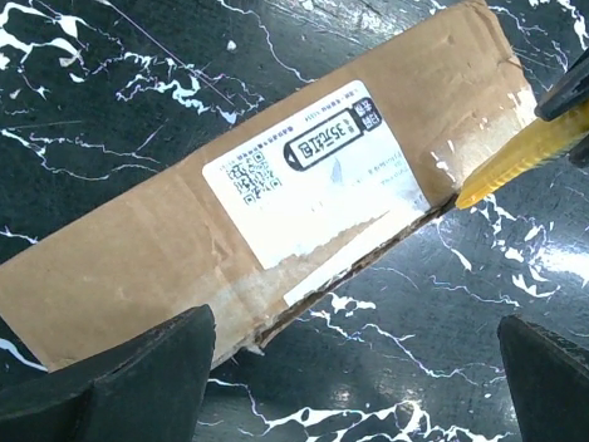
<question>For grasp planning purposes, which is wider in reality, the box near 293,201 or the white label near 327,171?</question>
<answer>The box.</answer>
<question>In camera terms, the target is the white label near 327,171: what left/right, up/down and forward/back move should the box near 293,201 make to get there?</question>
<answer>Right: 0.5 inches, up: 0.5 inches and forward: 0.2 inches.</answer>
